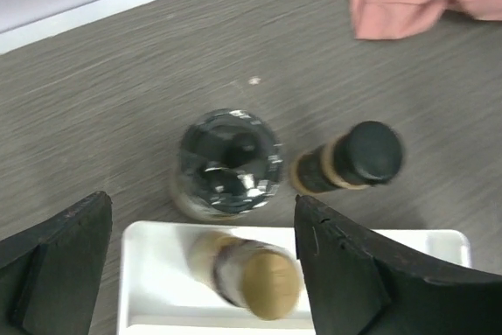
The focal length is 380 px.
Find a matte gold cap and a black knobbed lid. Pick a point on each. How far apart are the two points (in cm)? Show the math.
Matte gold cap: at (271, 279), depth ≈ 16.1 cm
Black knobbed lid: at (369, 150), depth ≈ 23.3 cm
Difference in the image plane ≈ 9.2 cm
Depth difference = 23.3 - 16.1 = 7.2 cm
Total distance = sqrt(difference in the image plane^2 + depth difference^2) = sqrt(9.2^2 + 7.2^2) = 11.7 cm
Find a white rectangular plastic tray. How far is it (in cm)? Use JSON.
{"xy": [181, 327], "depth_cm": 27.5}
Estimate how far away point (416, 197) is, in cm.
34.6
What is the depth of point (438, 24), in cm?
38.6
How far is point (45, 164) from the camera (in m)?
0.306
